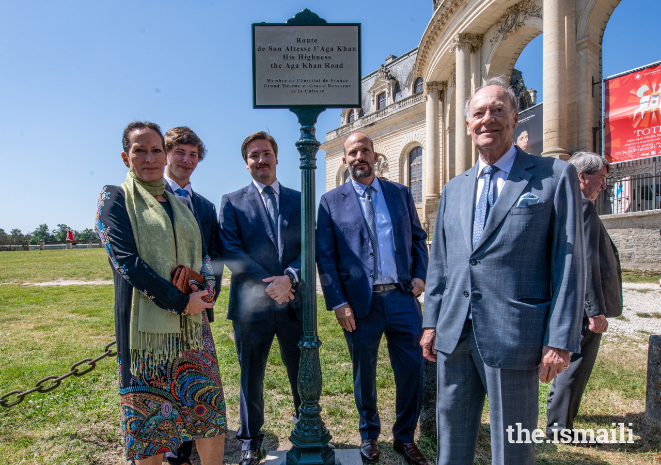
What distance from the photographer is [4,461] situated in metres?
2.90

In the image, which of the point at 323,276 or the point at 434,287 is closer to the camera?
the point at 434,287

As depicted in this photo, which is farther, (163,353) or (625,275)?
(625,275)

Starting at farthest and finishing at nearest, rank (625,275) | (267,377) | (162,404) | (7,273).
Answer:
(7,273)
(625,275)
(267,377)
(162,404)

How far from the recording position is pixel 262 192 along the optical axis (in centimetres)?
319

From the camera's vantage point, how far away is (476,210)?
220 centimetres

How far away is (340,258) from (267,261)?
0.60m

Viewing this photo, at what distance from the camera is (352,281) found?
3059mm

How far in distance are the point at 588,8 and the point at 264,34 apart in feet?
51.0

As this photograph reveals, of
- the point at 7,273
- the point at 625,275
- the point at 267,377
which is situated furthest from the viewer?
the point at 7,273

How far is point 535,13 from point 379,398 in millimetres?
17857

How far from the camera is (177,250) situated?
2.36 metres

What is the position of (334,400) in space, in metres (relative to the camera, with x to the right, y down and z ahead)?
(0.05, 1.73, 3.92)

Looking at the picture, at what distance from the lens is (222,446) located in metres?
2.40

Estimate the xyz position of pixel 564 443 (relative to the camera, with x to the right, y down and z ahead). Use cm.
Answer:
(190, 172, 311)

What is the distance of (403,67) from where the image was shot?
36.3 metres

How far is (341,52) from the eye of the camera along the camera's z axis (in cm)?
263

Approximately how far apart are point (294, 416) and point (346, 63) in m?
2.95

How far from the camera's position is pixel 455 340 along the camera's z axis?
211 centimetres

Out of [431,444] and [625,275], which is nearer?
[431,444]

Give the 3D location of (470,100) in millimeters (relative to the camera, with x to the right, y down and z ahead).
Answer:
(858, -810, 2344)

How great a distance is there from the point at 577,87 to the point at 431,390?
1469cm

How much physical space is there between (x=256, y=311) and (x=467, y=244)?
1634 mm
